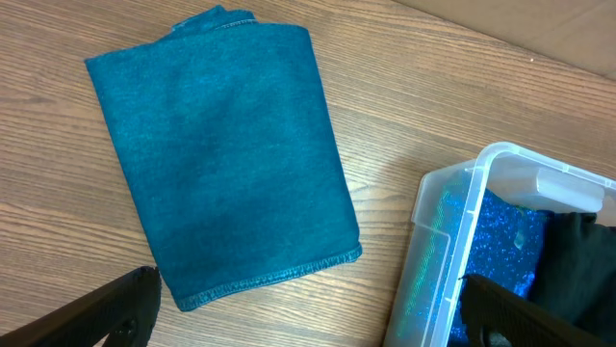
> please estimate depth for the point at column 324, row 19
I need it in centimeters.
40.9
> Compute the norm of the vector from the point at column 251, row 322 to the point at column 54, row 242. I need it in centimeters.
23.9
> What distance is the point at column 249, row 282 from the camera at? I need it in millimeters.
334
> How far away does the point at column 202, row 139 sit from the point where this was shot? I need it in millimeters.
324
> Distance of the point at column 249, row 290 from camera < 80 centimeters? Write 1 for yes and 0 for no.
1
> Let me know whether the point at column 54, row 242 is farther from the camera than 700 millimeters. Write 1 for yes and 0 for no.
0
